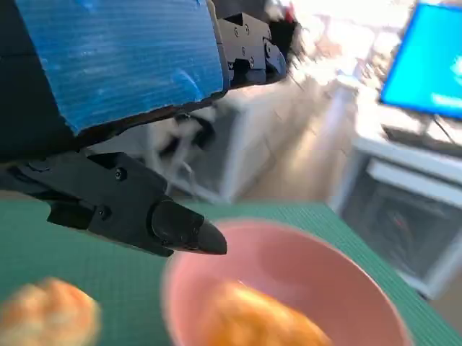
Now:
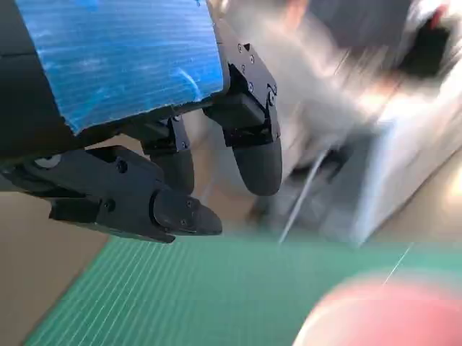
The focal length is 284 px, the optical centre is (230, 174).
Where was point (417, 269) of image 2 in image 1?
[261, 215]
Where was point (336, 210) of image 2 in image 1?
[206, 177]
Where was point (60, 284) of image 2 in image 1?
out of view
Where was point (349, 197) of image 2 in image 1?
[217, 166]
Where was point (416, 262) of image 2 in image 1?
[261, 211]
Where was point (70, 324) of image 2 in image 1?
out of view
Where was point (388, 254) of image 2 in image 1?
[243, 206]
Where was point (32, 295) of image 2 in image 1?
out of view
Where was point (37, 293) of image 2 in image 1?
out of view
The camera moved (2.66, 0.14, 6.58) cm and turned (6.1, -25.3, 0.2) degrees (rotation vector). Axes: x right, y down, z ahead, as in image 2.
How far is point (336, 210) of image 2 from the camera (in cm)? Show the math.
Match in image 1: (206, 177)
Lens distortion: small
Without the rotation = (206, 177) rotated by (-6.1, 25.3, -0.2) degrees = (337, 209)
Parallax in x = 337 − 336 = 1 px, too small to triangulate
Depth by eye ≈ 136.9 cm
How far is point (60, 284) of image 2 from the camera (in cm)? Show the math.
Match in image 1: out of view, so can't triangulate
Depth by eye ≈ 29.8 cm
